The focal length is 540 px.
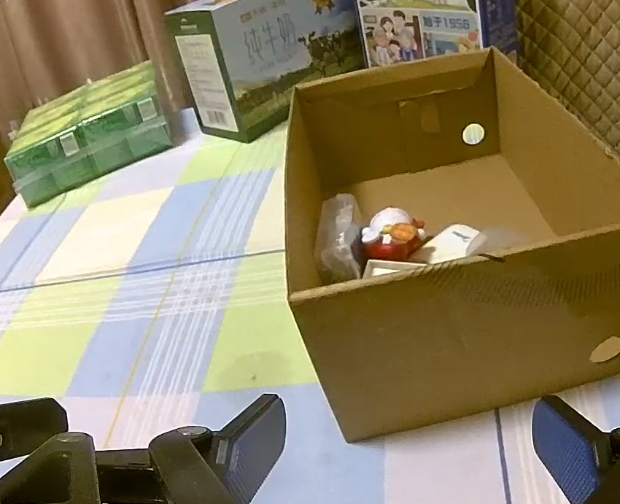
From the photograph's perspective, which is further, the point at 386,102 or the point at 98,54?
the point at 98,54

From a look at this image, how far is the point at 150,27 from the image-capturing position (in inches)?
62.90

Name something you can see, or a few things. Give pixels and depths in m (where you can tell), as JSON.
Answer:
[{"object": "clear plastic bag", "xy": [336, 237]}, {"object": "quilted chair", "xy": [615, 55], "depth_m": 0.739}, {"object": "open brown cardboard box", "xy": [470, 332], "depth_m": 0.292}]

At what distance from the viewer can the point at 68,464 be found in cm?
7.9

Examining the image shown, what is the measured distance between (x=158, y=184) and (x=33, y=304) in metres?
0.245

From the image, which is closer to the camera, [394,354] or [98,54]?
[394,354]

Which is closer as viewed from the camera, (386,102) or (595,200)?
(595,200)

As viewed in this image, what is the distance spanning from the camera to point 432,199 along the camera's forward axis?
55.3 cm

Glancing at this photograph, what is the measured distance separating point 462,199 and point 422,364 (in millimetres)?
279

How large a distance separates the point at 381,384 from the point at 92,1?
179.8 centimetres

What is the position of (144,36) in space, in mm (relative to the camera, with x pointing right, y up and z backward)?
(-560, 694, -1637)

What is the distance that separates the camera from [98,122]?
2.535ft

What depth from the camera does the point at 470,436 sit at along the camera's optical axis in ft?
1.072

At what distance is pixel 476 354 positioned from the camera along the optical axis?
0.990 ft

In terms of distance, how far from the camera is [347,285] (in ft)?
0.899

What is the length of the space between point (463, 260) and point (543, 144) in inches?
9.29

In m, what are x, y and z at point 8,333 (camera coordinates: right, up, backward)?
(-0.356, -0.089, -0.564)

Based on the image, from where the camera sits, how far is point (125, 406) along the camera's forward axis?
0.429 meters
